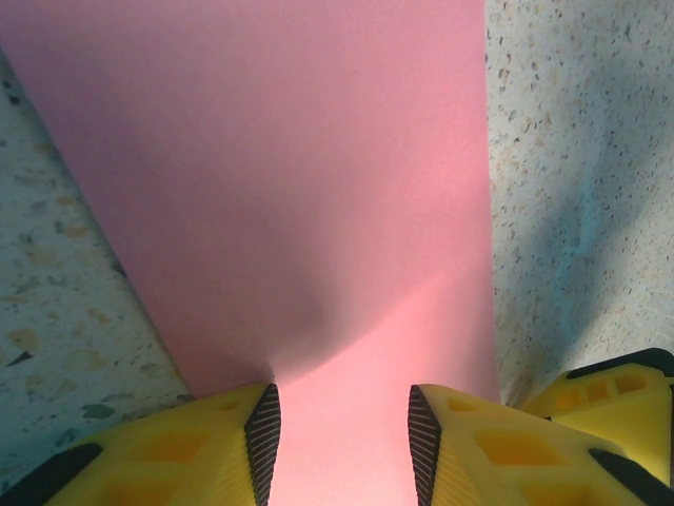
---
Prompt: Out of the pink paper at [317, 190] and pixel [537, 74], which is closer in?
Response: The pink paper at [317, 190]

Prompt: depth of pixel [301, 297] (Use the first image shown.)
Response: 9.1 centimeters

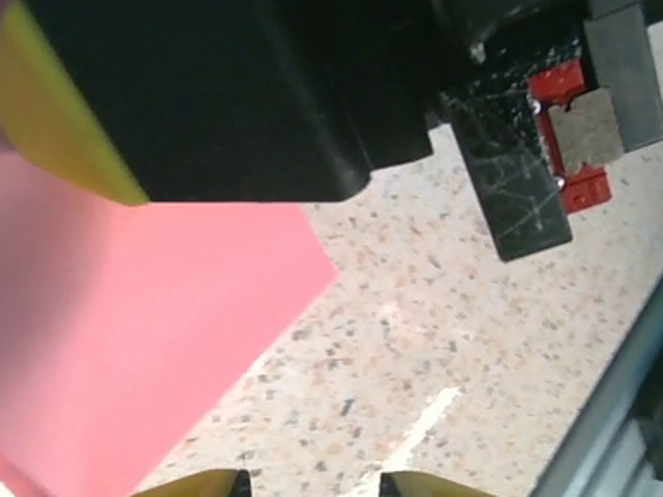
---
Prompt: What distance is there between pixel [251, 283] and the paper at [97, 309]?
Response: 4.0 centimeters

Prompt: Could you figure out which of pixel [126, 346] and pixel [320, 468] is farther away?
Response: Pixel [320, 468]

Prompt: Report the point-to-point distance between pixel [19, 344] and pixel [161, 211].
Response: 4.1 centimeters

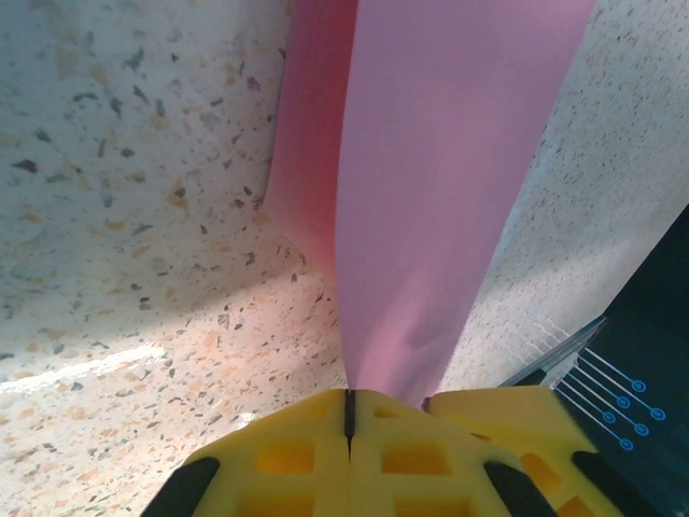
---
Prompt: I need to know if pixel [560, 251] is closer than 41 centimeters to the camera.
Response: Yes

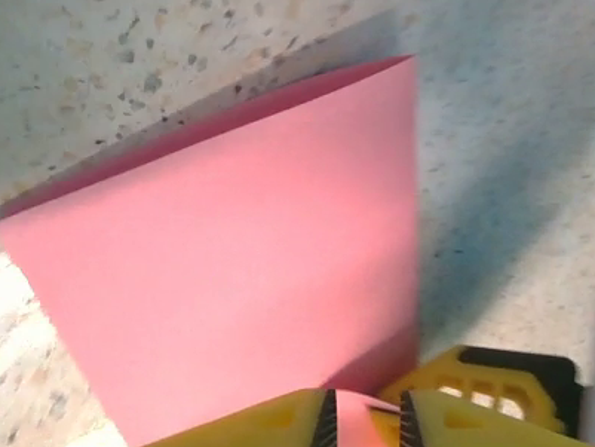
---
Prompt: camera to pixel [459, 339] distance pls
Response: 23.0 centimeters

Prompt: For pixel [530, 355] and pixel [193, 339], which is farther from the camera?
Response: Pixel [530, 355]

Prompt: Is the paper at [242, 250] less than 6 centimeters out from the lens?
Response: No

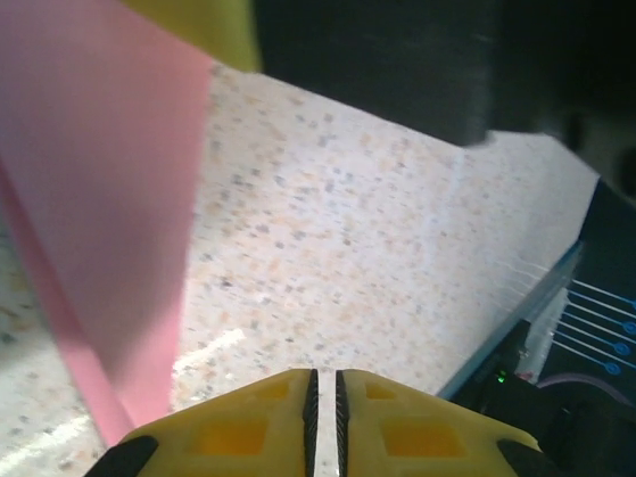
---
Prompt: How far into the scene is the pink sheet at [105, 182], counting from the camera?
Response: 9.0 centimeters

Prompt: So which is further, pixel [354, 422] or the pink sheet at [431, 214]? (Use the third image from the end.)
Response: The pink sheet at [431, 214]

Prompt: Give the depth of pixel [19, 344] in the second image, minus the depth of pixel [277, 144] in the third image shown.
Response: 4.8 centimeters

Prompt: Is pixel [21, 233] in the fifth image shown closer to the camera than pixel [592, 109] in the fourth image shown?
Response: Yes

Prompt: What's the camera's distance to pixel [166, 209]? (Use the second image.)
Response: 15.2 centimeters

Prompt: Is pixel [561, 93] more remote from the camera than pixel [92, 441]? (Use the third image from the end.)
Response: Yes

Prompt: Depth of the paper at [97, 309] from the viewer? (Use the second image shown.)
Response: 14.2 centimeters

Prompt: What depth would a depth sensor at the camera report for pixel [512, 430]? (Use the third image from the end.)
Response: 10.7 centimeters

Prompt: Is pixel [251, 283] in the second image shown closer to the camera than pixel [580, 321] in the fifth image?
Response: Yes

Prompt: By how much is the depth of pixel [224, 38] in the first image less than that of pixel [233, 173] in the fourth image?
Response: 6.7 centimeters

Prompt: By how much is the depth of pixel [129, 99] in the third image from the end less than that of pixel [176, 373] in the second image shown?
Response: 9.3 centimeters

